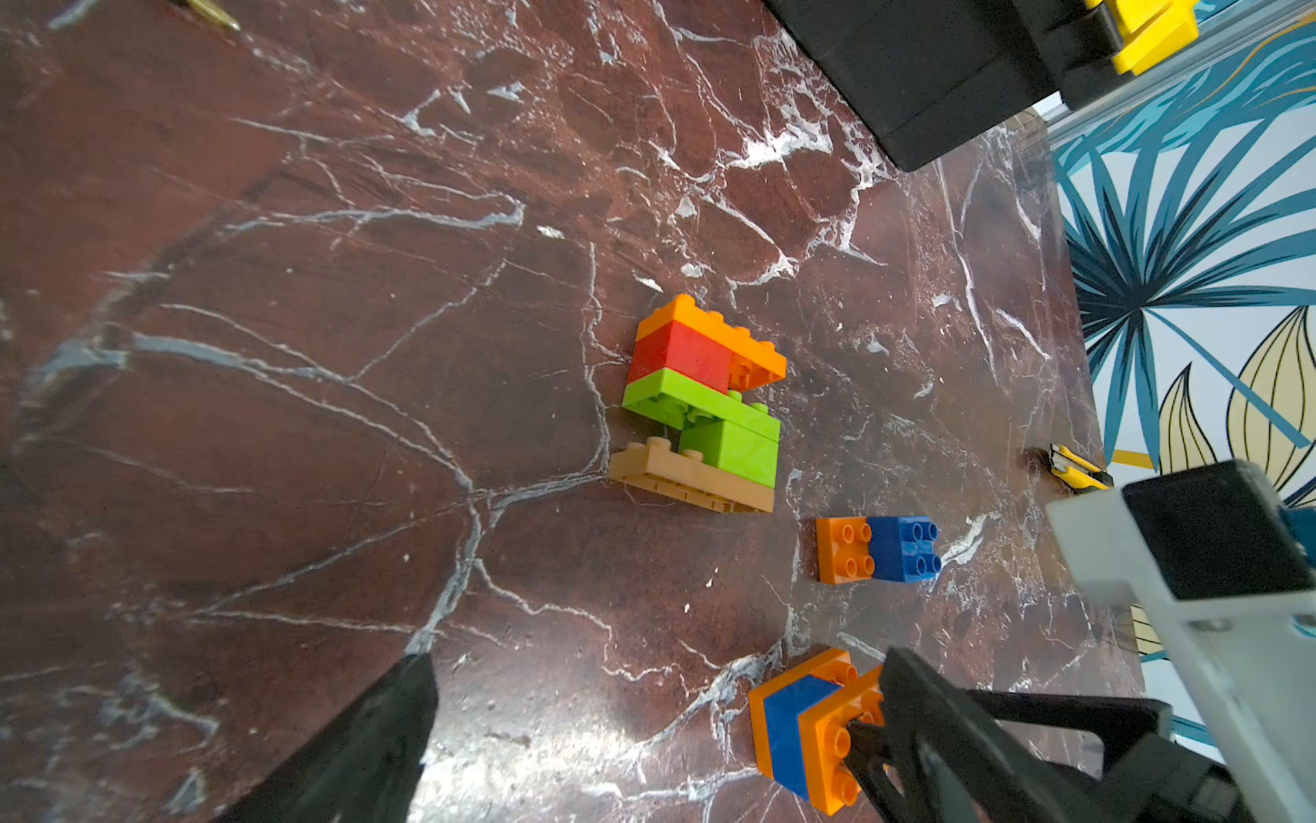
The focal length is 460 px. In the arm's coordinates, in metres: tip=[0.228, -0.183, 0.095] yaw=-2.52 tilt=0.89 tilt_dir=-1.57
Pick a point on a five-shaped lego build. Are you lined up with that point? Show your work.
Five-shaped lego build: at (806, 704)
Spot straight below the gripper: (518, 608)
Gap right in the picture ≈ 0.115 m
Gap up in the picture ≈ -0.043 m
Picture right, in the arm's axes = (cos(yaw), sin(yaw)) = (cos(-2.52), sin(-2.52)) = (-0.813, -0.582)
Picture up, in the arm's axes = (-sin(yaw), cos(yaw)) = (0.582, -0.813)
Move = gap right × picture right + gap up × picture up = 0.115 × (-0.813, -0.582) + (-0.043) × (0.582, -0.813) = (-0.119, -0.032) m
New position = tip + move = (0.228, -0.183) + (-0.119, -0.032) = (0.109, -0.215) m
Distance to move = √((-0.119)² + (-0.032)²) = 0.123 m
Lined up (within 0.02 m)? 0.123 ≥ 0.02, so no
